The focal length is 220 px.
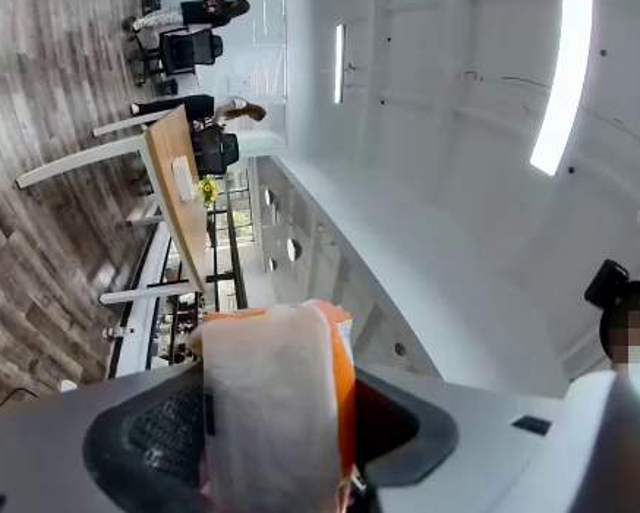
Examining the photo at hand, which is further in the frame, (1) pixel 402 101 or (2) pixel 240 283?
(1) pixel 402 101

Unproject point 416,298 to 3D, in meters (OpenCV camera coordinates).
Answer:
(0.820, 0.347, 1.840)

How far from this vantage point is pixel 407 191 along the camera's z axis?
11.370ft

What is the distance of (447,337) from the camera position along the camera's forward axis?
5.202 ft

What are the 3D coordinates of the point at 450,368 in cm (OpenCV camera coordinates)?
(93.4, 76.6, 139.9)

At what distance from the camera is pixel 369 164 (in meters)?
4.099

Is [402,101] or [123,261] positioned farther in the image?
[402,101]

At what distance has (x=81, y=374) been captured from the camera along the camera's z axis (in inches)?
25.82

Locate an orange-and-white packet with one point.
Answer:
(274, 419)

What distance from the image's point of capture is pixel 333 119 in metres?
4.278

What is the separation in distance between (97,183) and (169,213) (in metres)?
0.965

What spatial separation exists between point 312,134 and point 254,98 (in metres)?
1.402

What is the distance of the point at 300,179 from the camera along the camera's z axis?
347.9 cm

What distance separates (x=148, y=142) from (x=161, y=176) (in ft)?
0.483

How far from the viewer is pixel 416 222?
9.031 ft

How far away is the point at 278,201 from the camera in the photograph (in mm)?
6538

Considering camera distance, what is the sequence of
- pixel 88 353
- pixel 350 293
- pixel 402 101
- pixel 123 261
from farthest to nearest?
pixel 350 293
pixel 402 101
pixel 123 261
pixel 88 353

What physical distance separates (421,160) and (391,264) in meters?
1.957
